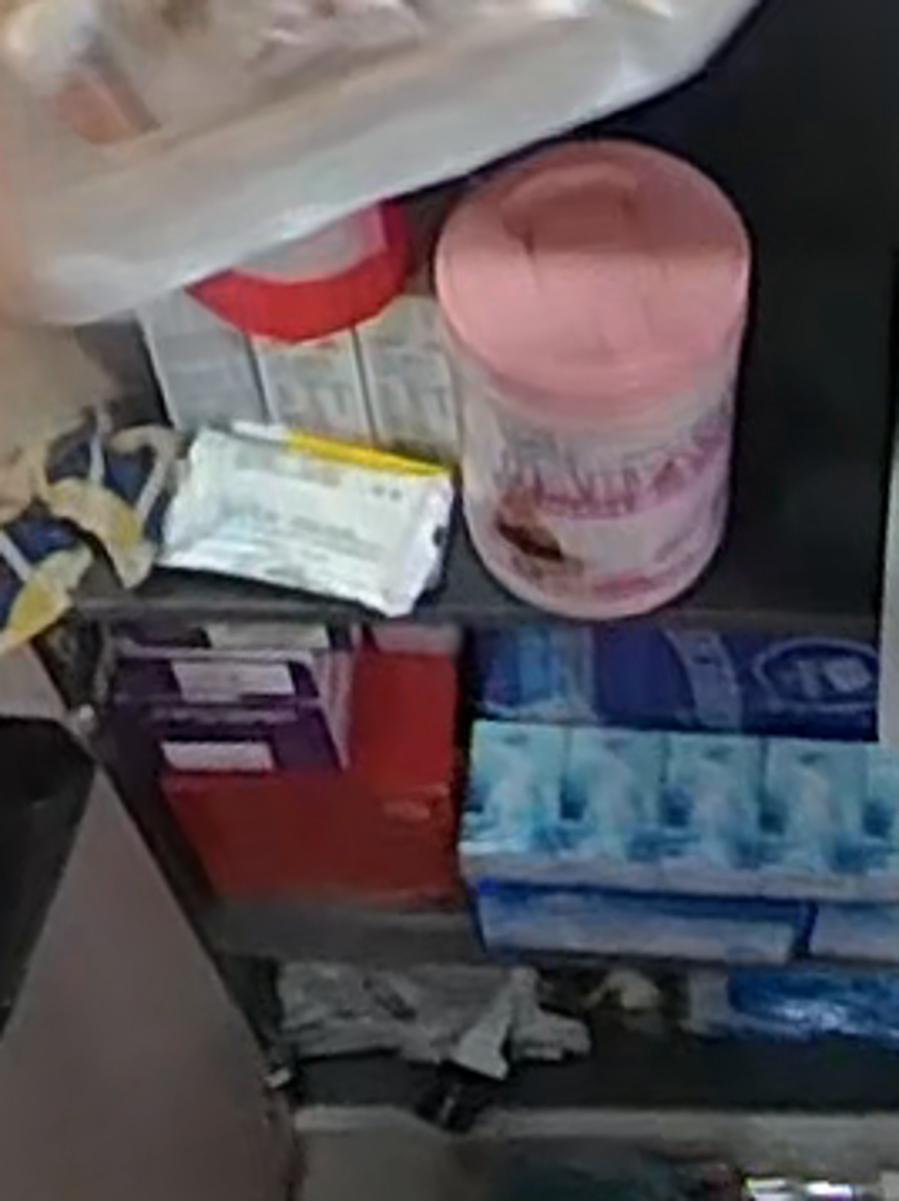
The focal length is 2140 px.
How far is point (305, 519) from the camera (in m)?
0.816
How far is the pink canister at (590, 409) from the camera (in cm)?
76.8
